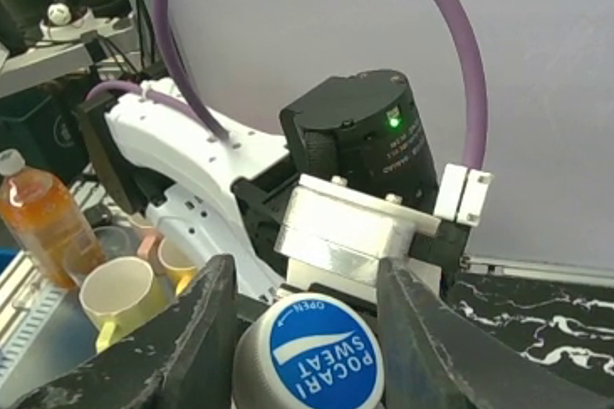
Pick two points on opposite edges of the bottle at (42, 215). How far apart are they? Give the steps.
Actual size ≈ 8.4 cm
Opposite edges: (15, 235), (71, 196)
Size in the image = sqrt((71 - 15)^2 + (235 - 196)^2) = 68 px
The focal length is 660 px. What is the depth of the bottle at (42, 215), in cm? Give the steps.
Distance from the camera = focal length * actual size / size in the image = 660 * 8.4 / 68 = 81.5 cm
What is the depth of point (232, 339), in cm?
10.3
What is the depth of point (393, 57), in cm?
71.6
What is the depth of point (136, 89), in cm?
51.8
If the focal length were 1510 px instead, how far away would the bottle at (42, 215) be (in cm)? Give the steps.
Distance from the camera = focal length * actual size / size in the image = 1510 * 8.4 / 68 = 186.5 cm
